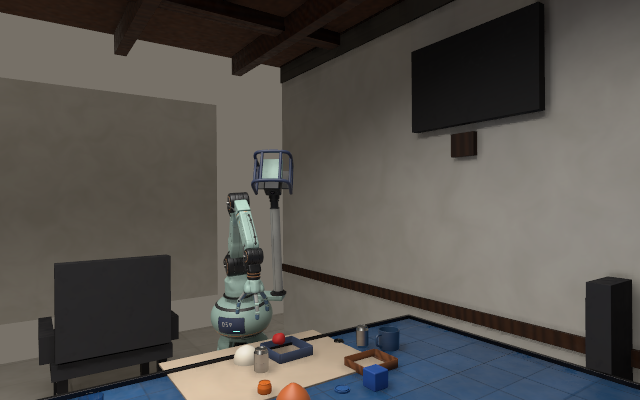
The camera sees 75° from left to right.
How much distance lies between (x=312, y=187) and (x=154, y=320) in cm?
192.3

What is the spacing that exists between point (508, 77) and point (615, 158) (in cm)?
70.0

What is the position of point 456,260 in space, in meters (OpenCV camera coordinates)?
(0.895, 0.397, 2.729)

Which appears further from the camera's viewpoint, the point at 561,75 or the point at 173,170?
the point at 173,170

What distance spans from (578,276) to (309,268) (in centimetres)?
252.8

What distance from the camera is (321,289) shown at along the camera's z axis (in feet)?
13.170

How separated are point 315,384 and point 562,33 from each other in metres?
2.114

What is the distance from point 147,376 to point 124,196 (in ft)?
15.493

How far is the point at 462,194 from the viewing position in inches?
105.82

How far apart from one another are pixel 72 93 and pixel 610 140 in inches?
232.88

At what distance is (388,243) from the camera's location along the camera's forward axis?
3252mm

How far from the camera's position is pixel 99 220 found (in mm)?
5649

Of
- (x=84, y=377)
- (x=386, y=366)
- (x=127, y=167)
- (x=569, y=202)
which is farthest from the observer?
(x=127, y=167)

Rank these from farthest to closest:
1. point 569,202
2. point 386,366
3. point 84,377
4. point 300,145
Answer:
point 300,145 > point 84,377 > point 569,202 > point 386,366

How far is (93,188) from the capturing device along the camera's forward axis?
18.406ft

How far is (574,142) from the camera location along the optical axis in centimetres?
213.0

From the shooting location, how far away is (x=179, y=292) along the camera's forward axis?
6.249m

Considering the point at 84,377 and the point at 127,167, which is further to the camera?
the point at 127,167

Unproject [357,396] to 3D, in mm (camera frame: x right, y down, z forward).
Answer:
(135, 707, 1499)

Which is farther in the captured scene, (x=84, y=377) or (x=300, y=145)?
(x=300, y=145)

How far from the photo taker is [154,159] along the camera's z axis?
6056 mm

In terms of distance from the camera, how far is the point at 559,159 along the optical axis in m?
2.191

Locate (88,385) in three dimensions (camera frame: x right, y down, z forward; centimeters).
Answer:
(-186.5, 149.4, 335.3)
